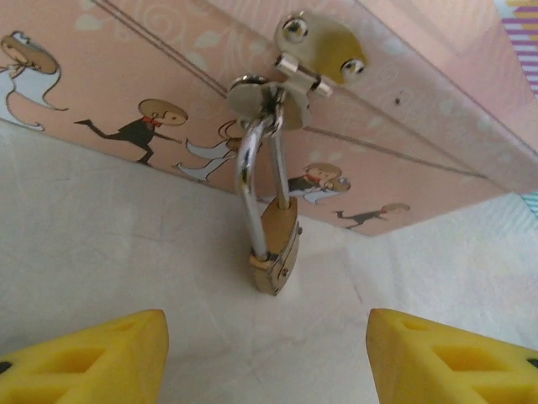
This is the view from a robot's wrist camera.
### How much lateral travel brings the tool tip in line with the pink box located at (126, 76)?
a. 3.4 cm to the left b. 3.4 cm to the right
a

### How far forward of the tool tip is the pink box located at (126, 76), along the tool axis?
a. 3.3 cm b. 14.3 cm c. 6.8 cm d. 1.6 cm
d

